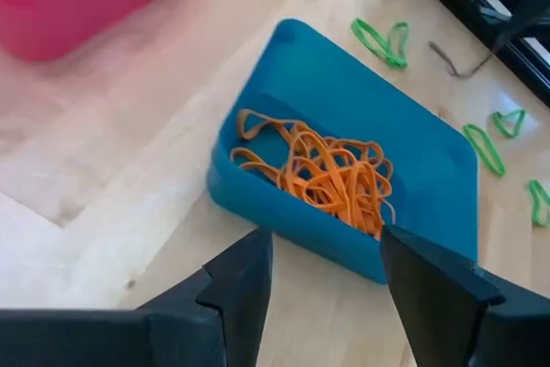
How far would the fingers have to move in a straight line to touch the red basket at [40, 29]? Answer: 191 millimeters.
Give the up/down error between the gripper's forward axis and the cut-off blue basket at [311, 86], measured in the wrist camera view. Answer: Up 41 millimeters.
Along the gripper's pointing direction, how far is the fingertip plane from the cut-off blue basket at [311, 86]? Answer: 173 millimeters.
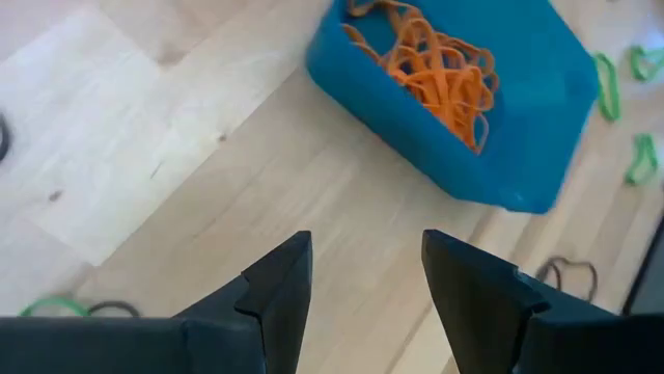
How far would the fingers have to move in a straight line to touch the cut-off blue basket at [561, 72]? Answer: 238 millimeters.
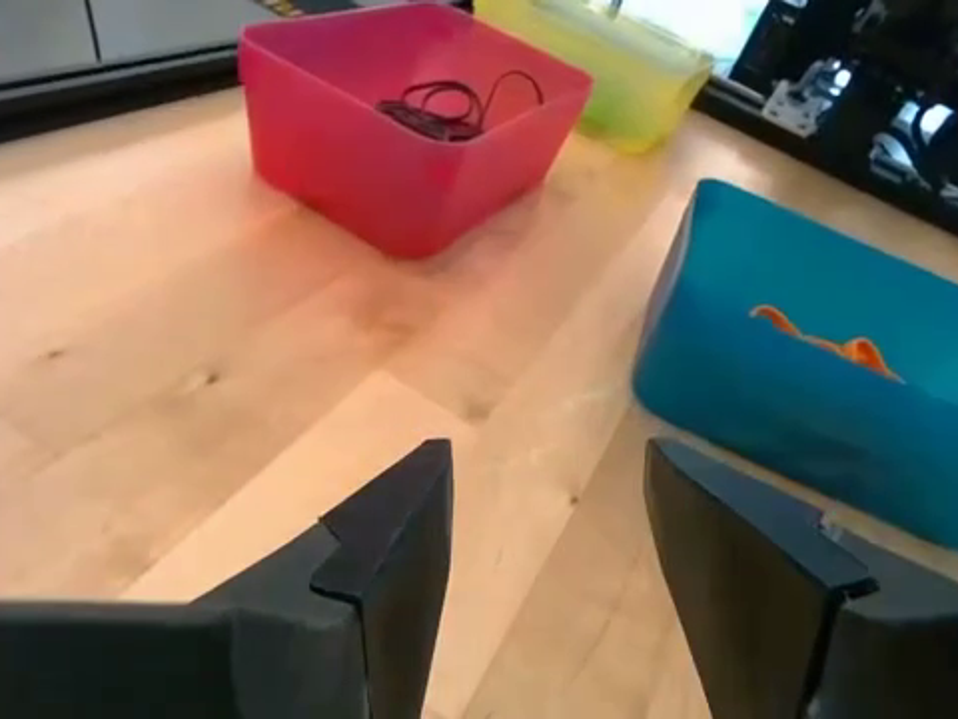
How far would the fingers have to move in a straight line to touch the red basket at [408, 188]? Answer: 208 millimeters.
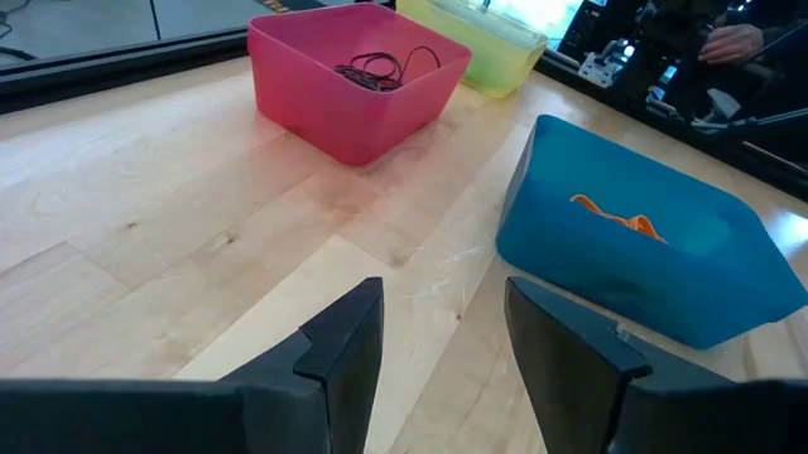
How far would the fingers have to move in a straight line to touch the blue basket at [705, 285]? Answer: 218 millimeters.
